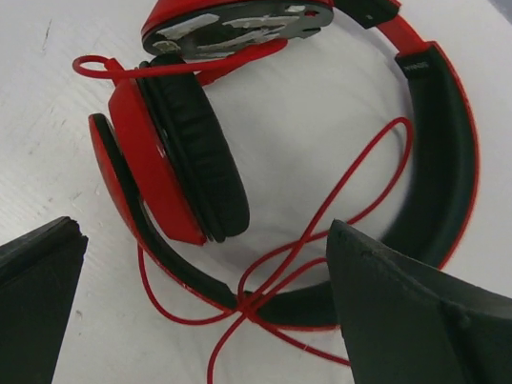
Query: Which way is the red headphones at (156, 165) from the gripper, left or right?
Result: left
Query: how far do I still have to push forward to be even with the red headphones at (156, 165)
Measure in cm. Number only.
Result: 2.1
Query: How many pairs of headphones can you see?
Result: One pair
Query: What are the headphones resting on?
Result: A white surface
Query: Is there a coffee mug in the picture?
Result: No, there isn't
